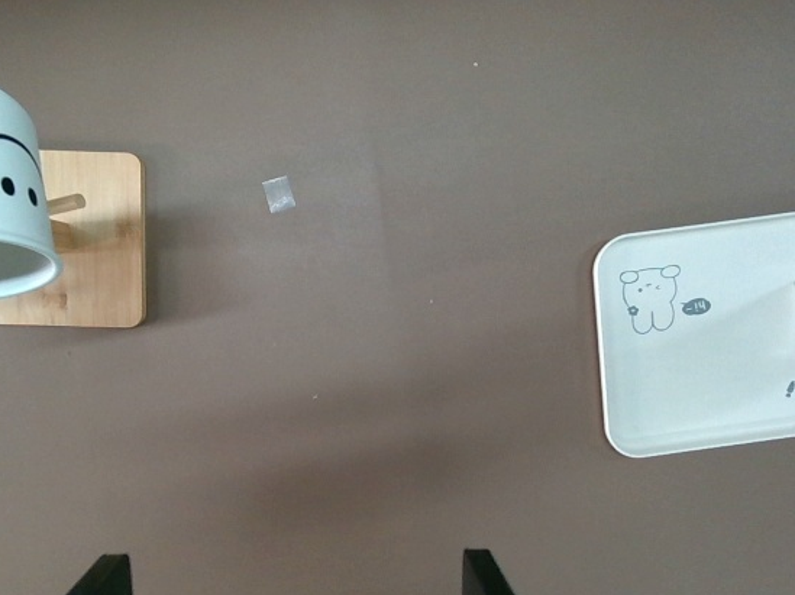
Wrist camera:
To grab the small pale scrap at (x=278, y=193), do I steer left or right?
left
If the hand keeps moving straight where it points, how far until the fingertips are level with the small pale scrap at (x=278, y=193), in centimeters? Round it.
approximately 38 cm
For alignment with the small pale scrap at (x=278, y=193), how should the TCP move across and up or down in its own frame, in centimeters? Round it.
left: 4 cm and up: 18 cm
